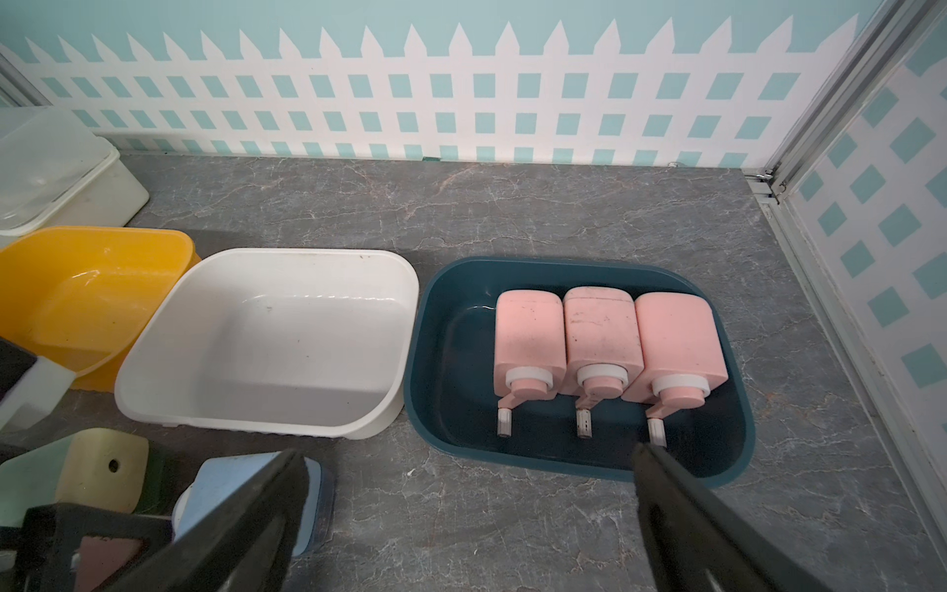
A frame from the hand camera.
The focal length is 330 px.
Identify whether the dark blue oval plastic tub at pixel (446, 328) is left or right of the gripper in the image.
left
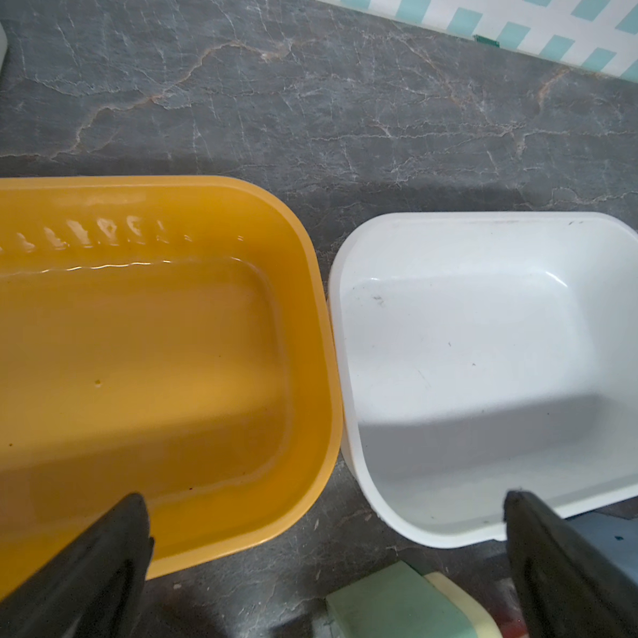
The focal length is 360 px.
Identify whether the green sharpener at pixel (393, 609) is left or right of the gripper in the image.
right
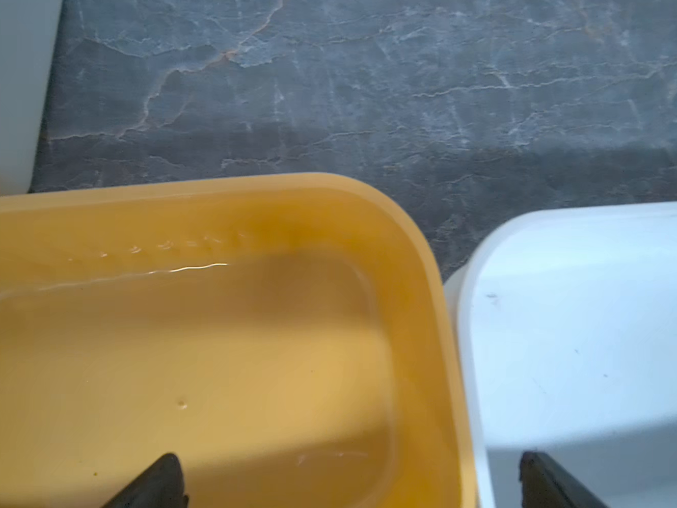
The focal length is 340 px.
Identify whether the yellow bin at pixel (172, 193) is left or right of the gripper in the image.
left
